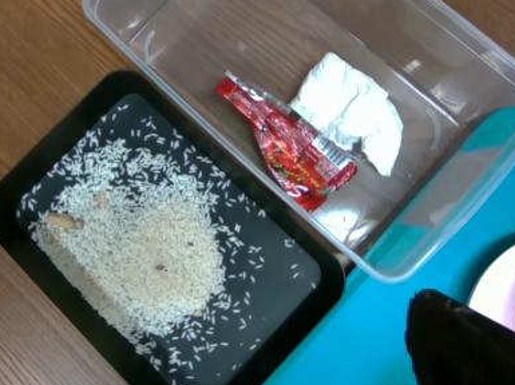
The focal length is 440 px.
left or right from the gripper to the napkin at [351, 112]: right
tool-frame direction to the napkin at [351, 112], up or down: down
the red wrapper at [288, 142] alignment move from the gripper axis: 0.07m right / 0.08m down
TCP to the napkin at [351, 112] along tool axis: 0.28m
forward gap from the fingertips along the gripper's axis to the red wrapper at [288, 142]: 0.26m
